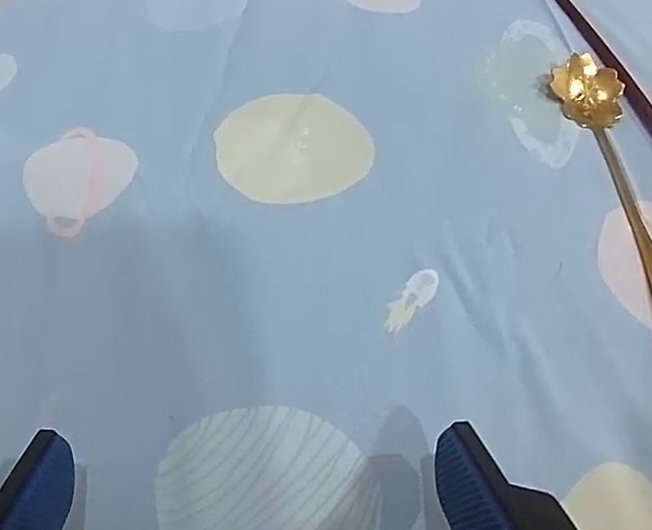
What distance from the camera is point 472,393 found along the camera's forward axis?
0.14 m

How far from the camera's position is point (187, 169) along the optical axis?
0.570ft

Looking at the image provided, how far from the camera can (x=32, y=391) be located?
0.14m

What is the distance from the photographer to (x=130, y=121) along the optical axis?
18.4 centimetres

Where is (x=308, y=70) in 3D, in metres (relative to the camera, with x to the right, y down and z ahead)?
(-0.005, -0.064, 0.199)

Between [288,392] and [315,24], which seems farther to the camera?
[315,24]

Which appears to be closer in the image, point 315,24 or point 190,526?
point 190,526

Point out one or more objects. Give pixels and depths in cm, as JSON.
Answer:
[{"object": "spoon", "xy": [630, 196], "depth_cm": 17.7}]

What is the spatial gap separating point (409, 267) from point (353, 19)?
0.11 m

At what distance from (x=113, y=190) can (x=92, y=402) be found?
2.52 inches

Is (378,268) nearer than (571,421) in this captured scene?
No

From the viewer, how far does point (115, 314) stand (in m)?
0.15

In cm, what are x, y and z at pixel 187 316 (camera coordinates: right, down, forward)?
(-3.4, 1.3, 14.9)

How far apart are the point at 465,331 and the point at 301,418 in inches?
1.79

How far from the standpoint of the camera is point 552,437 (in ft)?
0.45

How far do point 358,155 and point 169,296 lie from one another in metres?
0.07

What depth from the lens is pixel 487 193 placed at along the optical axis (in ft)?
0.57

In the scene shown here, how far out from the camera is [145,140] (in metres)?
0.18
